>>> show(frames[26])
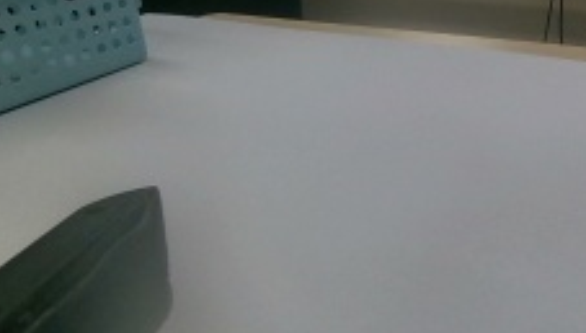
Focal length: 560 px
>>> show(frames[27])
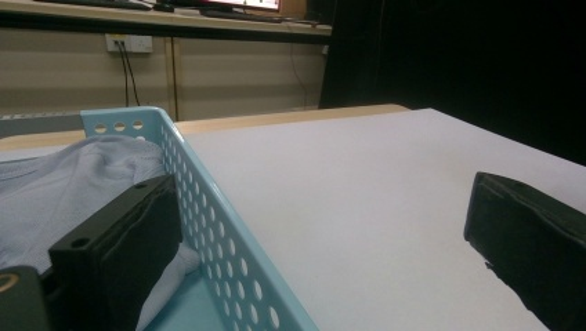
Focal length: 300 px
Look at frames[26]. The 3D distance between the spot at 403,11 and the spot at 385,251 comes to 152.0 cm.
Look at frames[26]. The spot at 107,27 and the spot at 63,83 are 6.0 cm apart.
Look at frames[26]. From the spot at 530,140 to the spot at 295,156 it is 13.5 cm.
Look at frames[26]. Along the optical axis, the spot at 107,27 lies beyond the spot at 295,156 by 17.3 cm.
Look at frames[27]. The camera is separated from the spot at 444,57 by 104.5 cm.
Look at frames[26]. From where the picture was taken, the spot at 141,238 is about 8.7 cm away.
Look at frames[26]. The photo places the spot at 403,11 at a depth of 164.3 cm.
